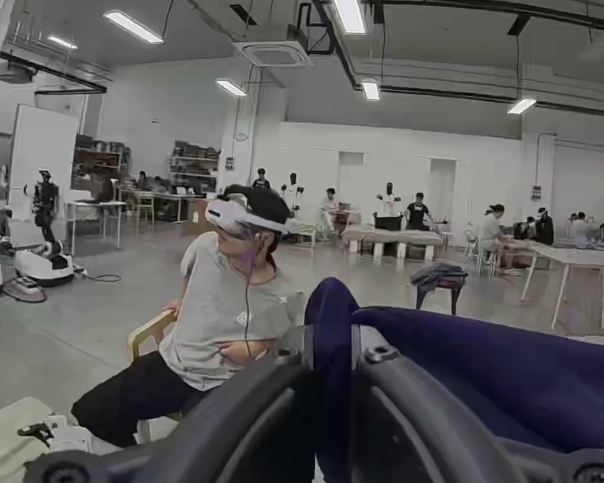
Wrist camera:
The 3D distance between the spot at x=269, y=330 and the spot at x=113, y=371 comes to 1.59 m.
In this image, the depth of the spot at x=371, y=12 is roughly 6.63 m.
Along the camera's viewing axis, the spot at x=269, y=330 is 1.18 m out.
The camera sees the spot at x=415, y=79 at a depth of 8.13 m.
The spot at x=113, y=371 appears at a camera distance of 2.13 m.
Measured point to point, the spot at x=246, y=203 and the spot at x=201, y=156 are 8.44 m apart.
